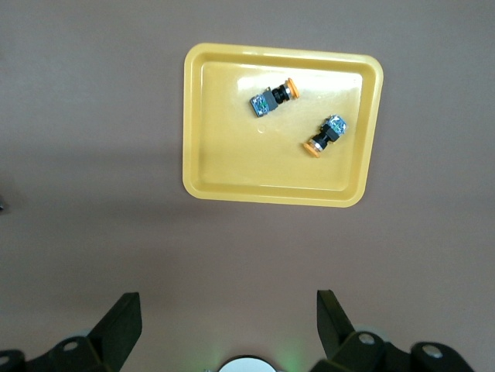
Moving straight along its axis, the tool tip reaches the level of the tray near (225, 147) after 403 mm.
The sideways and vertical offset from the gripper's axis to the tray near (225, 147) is 29 mm to the left and 87 mm up.
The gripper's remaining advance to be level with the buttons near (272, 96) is 364 mm.
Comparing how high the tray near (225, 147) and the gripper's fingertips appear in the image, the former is higher.
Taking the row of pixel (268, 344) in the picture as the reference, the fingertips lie above it.
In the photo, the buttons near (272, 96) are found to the right of the gripper.
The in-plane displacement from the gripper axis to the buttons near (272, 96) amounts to 54 mm to the right and 172 mm up.
